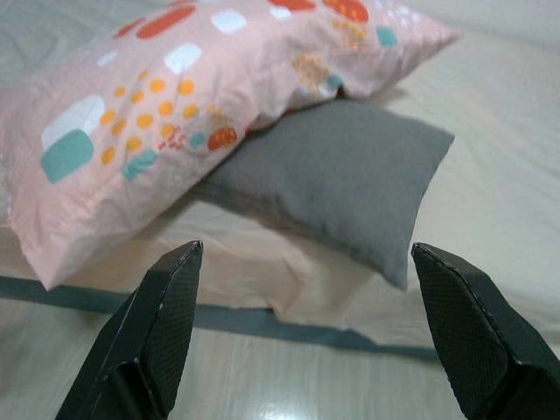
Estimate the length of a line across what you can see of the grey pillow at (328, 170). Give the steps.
True size ≈ 20.0 cm
Endpoints: (300, 235), (358, 103)
Apparent size = √((358 − 300)² + (235 − 103)²) = 144 px
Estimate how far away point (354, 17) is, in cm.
46.7
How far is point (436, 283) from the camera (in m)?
0.098
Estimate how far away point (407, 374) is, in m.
0.833
